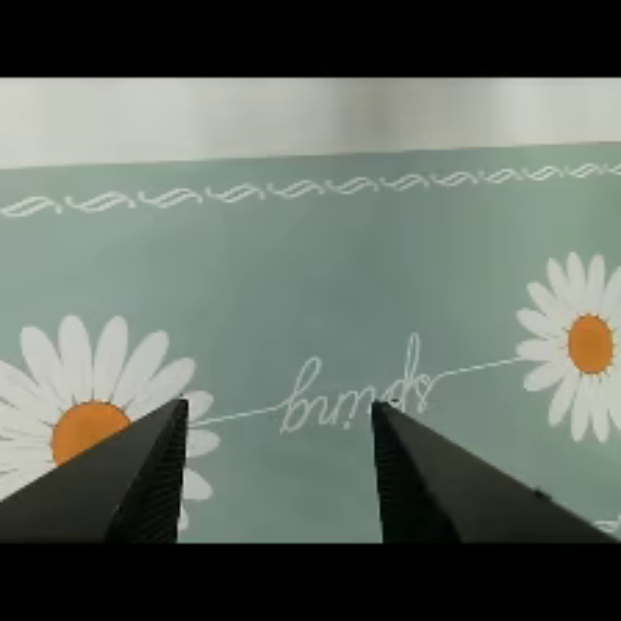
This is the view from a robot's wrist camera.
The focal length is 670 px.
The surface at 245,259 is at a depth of 34.7 cm.
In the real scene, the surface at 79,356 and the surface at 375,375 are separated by 15.8 cm, point to point.
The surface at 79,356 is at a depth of 31.2 cm.
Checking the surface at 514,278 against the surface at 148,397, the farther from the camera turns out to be the surface at 514,278.
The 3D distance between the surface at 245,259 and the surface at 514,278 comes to 17.4 cm.
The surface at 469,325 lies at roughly 39.6 cm from the camera.
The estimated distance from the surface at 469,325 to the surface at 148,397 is 19.3 cm.
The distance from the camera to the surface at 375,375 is 36.9 cm.
